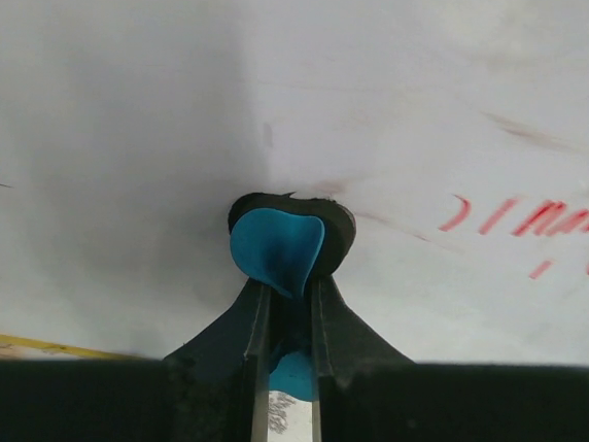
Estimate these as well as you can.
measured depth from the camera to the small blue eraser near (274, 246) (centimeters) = 11.9
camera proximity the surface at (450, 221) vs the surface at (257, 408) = surface at (257, 408)
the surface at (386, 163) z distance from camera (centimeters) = 12.3
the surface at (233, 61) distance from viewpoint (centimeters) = 11.0
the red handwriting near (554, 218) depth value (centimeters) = 13.2
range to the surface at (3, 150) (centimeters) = 13.5
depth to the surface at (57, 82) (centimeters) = 11.9
